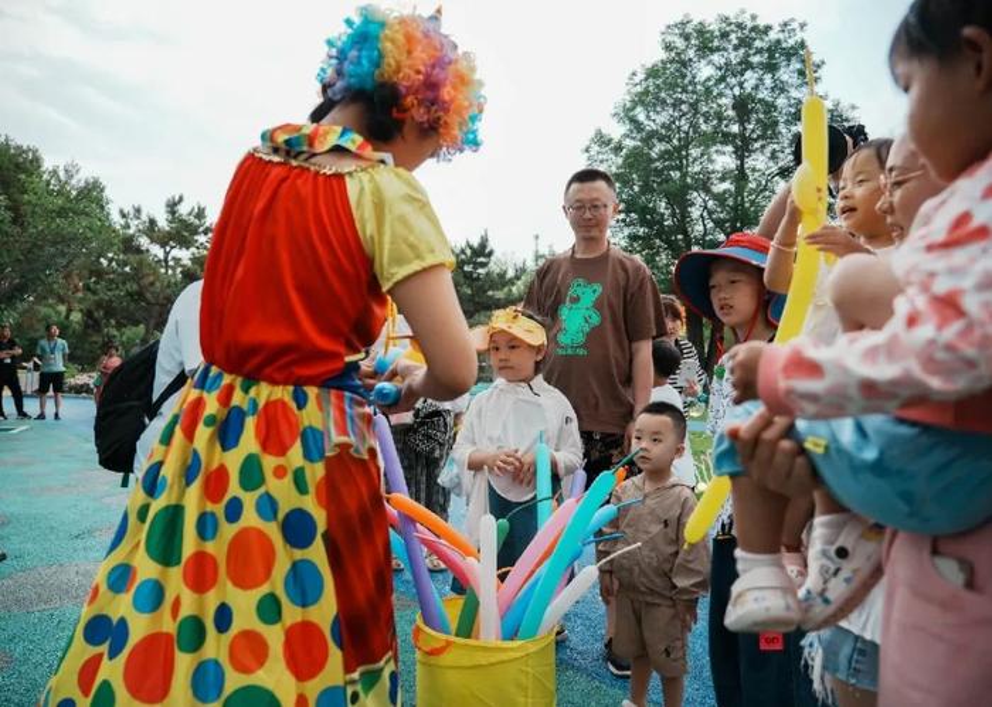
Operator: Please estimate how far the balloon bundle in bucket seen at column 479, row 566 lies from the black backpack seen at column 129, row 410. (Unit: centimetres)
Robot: 111
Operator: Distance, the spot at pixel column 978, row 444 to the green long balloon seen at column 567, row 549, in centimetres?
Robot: 126
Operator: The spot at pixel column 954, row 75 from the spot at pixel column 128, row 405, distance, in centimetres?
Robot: 227
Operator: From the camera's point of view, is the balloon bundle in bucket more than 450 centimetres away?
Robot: No.
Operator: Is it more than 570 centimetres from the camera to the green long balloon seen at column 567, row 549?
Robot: No.
